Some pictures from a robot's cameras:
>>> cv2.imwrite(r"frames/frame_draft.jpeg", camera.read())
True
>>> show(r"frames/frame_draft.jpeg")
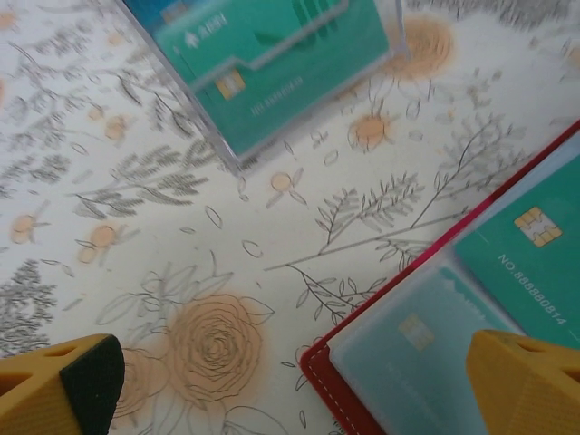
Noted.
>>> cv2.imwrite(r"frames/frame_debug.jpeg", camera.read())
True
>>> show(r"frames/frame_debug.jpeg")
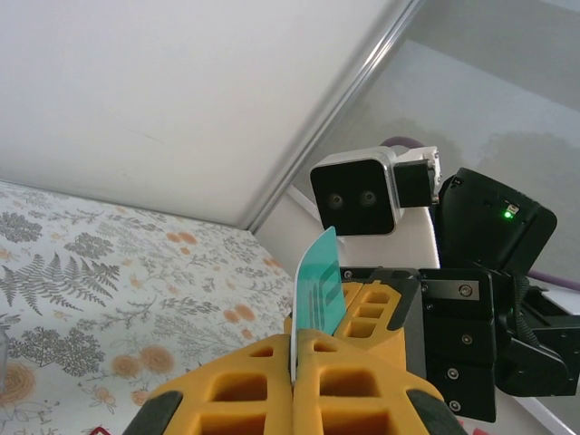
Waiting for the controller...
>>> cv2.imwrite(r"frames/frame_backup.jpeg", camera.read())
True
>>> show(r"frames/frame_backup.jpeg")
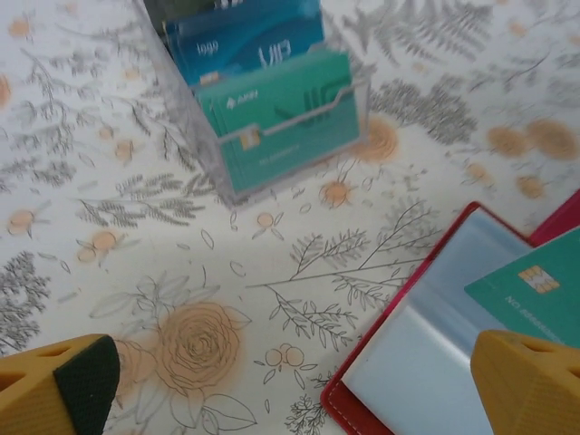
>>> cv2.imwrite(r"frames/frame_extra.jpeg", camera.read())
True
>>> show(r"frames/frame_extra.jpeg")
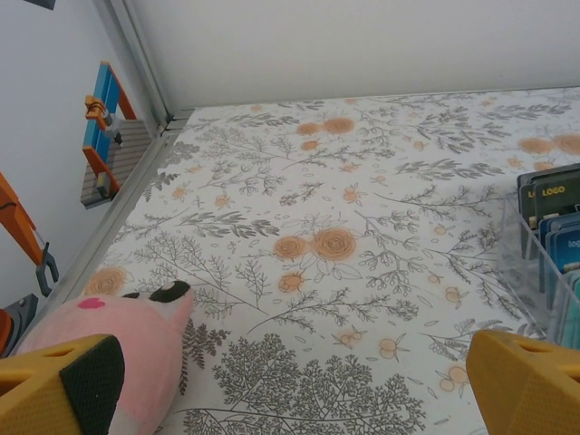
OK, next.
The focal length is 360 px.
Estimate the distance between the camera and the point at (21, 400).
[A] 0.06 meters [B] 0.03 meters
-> [A] 0.06 meters
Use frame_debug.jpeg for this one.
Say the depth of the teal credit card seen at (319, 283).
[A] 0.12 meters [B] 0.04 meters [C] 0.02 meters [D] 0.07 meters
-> [A] 0.12 meters
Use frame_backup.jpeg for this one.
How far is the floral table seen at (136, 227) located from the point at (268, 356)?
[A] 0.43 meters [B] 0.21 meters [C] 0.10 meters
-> [C] 0.10 meters
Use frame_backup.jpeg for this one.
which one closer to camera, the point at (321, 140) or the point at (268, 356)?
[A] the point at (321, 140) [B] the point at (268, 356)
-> [B] the point at (268, 356)
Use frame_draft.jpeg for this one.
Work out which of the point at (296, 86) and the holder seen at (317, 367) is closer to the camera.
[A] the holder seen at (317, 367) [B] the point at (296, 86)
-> [A] the holder seen at (317, 367)
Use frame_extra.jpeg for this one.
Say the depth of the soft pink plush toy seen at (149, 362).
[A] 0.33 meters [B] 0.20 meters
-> [B] 0.20 meters
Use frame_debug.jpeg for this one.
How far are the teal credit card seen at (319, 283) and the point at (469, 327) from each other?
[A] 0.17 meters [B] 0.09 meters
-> [B] 0.09 meters
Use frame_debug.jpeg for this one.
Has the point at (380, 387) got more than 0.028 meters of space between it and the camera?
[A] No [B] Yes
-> [B] Yes
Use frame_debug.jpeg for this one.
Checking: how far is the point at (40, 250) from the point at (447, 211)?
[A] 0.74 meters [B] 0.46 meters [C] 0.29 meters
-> [B] 0.46 meters
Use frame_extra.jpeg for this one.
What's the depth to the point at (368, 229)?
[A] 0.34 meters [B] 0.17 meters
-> [A] 0.34 meters
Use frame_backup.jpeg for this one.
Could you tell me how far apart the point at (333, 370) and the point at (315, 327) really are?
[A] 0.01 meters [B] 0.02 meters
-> [B] 0.02 meters
